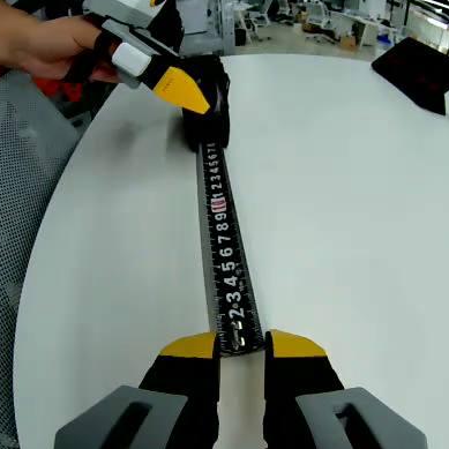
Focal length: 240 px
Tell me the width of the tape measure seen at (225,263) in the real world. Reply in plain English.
The tape measure seen at (225,263) has a width of 2.7 cm.
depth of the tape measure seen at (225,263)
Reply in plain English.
The camera is separated from the tape measure seen at (225,263) by 15.2 cm.
